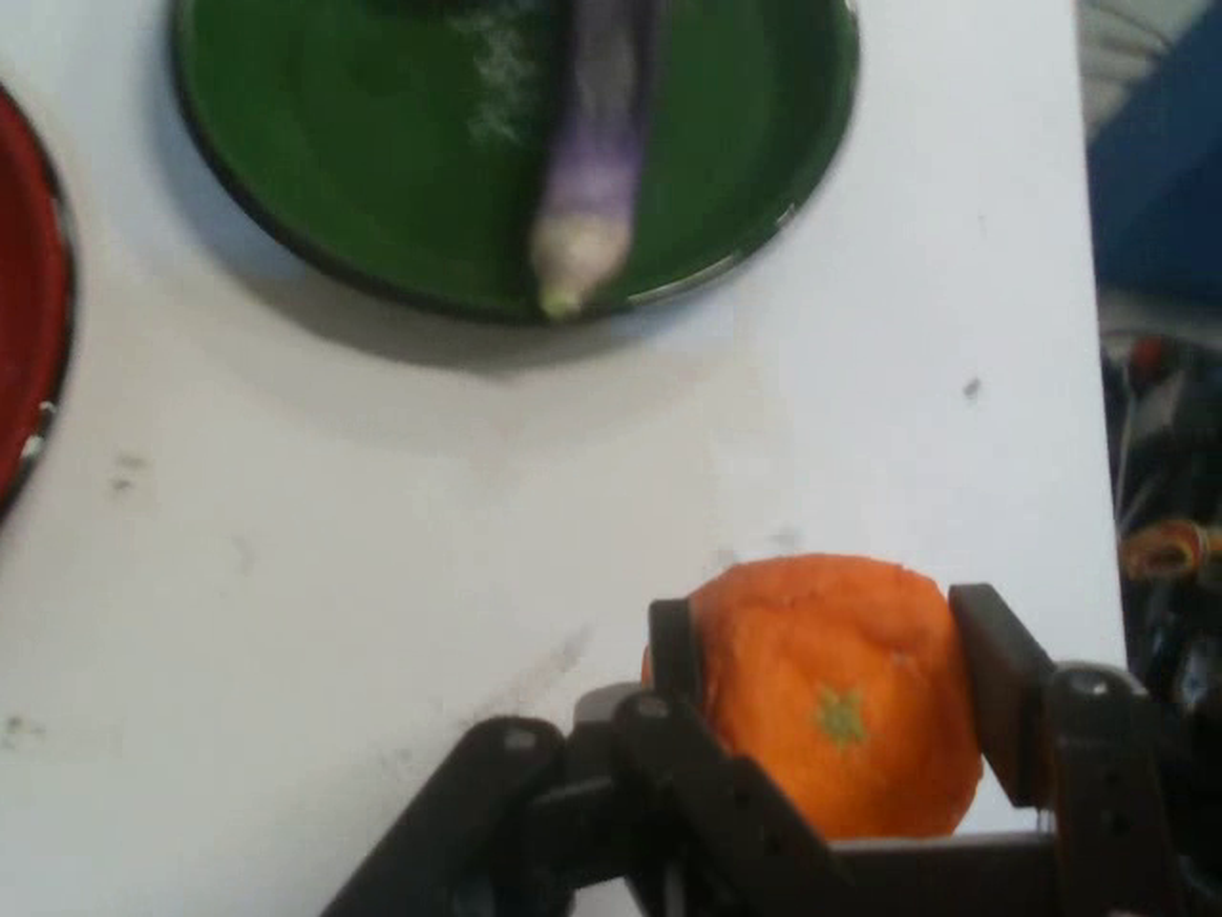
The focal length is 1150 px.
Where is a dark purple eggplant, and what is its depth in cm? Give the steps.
Pixel: (587, 211)
Edge pixels: (550, 149), (642, 164)
Apparent size = sqrt((642 - 550)^2 + (164 - 149)^2) = 93 px
True size ≈ 3.0 cm
Depth = focal length * true size / apparent size = 1150 * 3.0 / 93 = 37.1 cm
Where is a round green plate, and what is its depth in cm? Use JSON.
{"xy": [375, 128], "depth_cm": 38.5}
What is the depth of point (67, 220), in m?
0.327
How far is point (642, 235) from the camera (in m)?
0.380
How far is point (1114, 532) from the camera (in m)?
0.383
